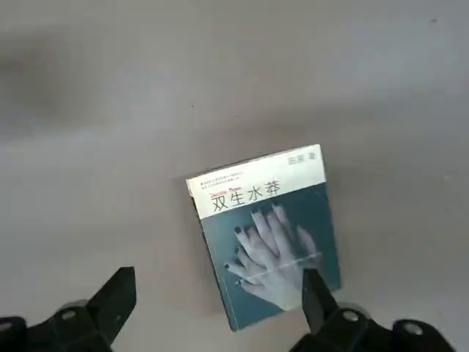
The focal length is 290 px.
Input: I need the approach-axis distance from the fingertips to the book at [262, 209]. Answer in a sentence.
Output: The fingertips would draw even with the book at [262, 209] after a forward move of 0.196 metres.
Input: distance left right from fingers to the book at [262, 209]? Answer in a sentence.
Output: The left-right offset of the book at [262, 209] with respect to the end effector is 0.038 metres to the right.
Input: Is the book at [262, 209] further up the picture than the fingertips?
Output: Yes.
